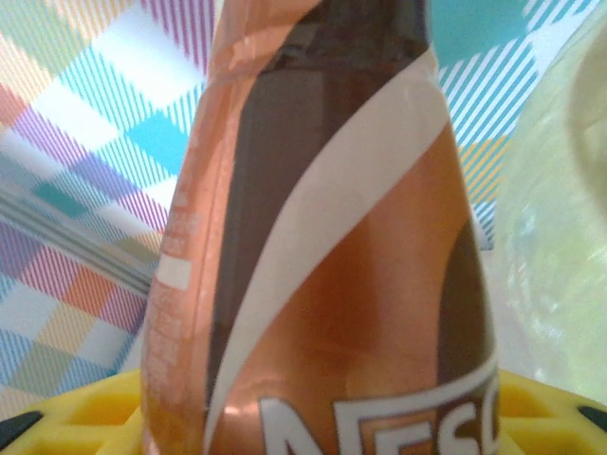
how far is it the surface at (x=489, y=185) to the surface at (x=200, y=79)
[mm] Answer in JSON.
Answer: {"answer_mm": 318}
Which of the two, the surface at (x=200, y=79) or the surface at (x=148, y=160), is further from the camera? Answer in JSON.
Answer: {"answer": "surface at (x=148, y=160)"}
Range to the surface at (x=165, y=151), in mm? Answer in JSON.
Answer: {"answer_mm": 482}
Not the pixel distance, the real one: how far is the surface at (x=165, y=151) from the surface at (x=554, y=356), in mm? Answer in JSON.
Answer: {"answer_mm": 456}
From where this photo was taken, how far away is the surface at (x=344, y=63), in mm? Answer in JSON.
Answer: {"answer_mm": 62}
